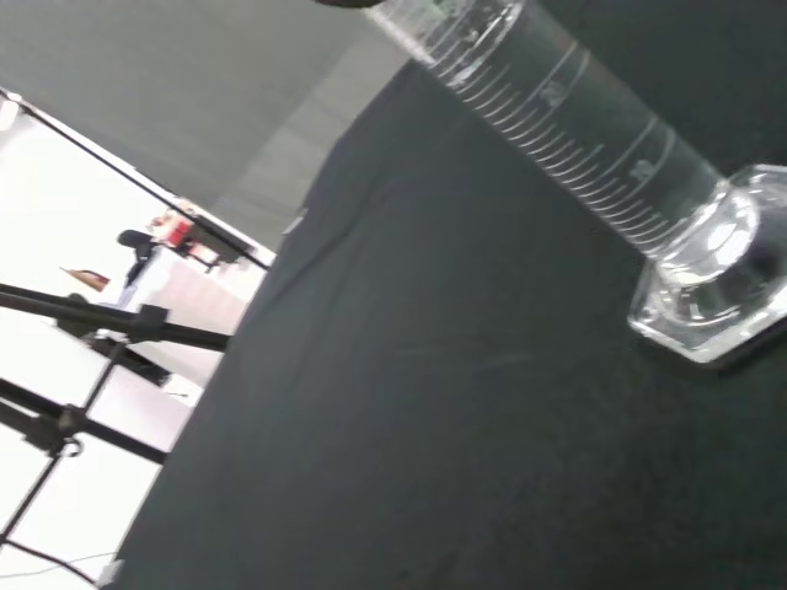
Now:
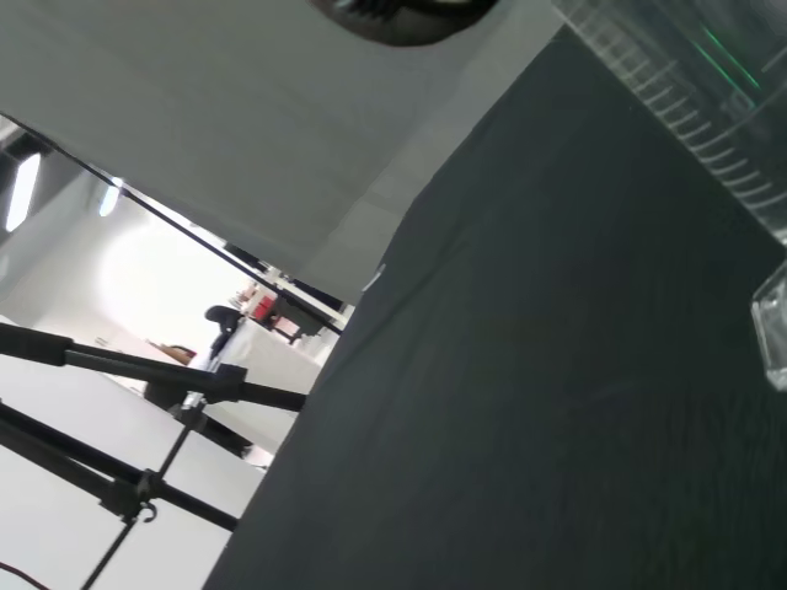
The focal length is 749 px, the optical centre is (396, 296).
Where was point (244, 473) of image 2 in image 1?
[163, 403]
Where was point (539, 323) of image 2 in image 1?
[447, 287]
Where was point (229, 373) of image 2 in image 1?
[151, 313]
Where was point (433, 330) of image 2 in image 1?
[353, 282]
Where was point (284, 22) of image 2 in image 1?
out of view
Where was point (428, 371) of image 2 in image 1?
[348, 323]
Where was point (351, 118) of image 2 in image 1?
[270, 48]
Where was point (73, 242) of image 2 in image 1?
out of view
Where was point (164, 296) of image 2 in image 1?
[72, 220]
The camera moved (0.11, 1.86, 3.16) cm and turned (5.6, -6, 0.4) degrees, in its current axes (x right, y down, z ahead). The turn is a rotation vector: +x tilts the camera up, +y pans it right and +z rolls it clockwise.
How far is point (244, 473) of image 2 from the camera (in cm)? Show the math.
In image 1: (163, 403)
Lens distortion: small
Corrected for the turn = (163, 403) rotated by (-5.6, 6, -0.4) degrees = (244, 477)
Disparity in y = 477 - 473 = 4 px, too small to triangulate
Estimated depth ~ 248.8 cm
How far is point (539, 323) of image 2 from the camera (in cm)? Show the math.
In image 1: (447, 287)
Lens distortion: small
Corrected for the turn = (447, 287) rotated by (-5.6, 6, -0.4) degrees = (527, 360)
Disparity in y = 360 - 323 = 37 px
Pixels from centre = 360 - 296 = 64 px
Depth = (focal length * move down - pixels from centre * move ahead) / disparity = (749 * 1.86 - 64 * 3.16) / 37 = (1393.14 - 202.24) / 37 = 1190.9 / 37 = 32.2 cm
